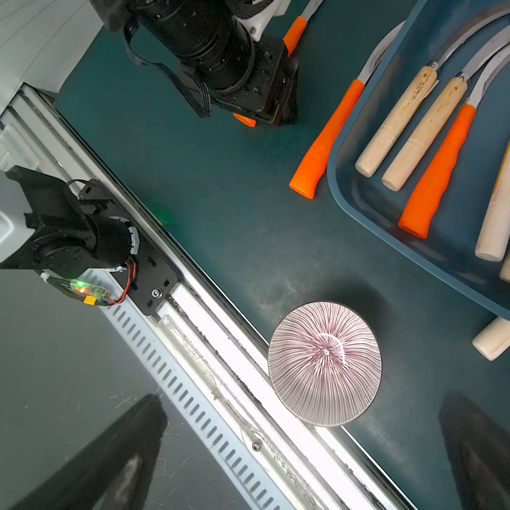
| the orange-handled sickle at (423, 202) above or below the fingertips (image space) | above |
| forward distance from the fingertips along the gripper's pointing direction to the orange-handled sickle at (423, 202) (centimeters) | 23.1 |
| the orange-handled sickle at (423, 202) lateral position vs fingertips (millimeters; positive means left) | -136 |
